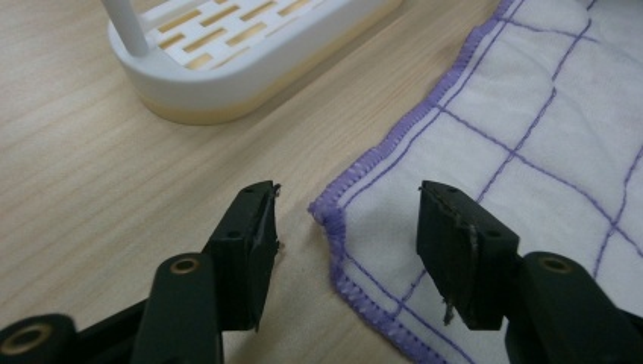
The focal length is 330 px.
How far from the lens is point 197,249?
0.111 meters

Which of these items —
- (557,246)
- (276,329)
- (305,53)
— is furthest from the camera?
(305,53)

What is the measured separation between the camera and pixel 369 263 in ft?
0.372

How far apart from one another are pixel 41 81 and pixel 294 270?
0.136 meters

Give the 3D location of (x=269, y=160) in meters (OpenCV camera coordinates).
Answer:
(-0.021, -0.009, 0.130)

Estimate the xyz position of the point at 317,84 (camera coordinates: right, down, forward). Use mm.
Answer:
(-2, -45, 152)

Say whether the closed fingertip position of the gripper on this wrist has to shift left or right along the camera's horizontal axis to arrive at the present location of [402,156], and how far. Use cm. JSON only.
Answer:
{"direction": "right", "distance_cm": 2.4}

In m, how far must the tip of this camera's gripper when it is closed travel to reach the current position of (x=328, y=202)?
0.012

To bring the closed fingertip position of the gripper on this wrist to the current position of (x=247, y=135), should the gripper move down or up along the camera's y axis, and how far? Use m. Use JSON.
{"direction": "up", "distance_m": 0.026}

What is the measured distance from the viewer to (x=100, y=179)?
120 millimetres

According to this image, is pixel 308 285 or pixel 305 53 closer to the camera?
pixel 308 285

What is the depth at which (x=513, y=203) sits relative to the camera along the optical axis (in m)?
0.130

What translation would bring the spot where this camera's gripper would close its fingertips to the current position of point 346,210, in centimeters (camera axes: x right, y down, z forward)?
(0.0, 0.3, 0.9)

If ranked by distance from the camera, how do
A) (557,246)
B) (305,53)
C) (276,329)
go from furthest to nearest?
(305,53) > (557,246) > (276,329)

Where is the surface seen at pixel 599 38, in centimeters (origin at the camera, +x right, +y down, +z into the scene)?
(16.0, -8.2, 18.8)

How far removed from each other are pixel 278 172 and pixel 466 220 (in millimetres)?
74

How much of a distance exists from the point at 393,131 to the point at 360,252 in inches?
2.22

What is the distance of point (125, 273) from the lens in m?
0.105

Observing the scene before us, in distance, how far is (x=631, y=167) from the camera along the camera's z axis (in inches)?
5.66

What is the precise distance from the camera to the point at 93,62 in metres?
0.147

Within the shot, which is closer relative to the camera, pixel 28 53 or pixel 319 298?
pixel 319 298

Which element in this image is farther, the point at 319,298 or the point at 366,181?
the point at 366,181

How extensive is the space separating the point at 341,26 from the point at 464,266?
0.123 metres

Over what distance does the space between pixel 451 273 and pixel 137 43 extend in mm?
122

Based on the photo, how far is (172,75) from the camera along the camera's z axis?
114 mm

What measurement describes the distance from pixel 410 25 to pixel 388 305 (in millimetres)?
148

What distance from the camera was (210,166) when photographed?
0.127 m
